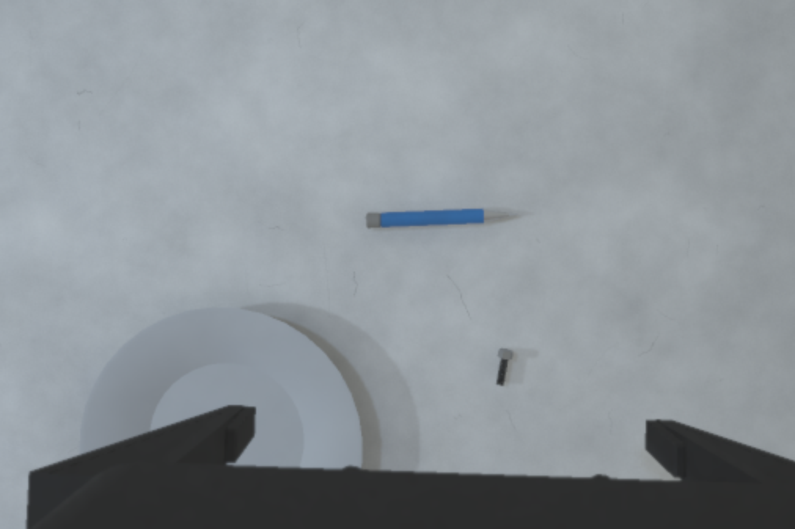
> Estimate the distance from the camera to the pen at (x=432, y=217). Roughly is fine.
36 cm
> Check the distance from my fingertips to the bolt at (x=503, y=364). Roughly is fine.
24 cm
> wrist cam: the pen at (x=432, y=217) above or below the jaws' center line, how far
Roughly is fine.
5 cm up
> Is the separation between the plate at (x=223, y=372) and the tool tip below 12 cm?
Nope
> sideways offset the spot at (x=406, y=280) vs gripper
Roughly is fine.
1 cm left
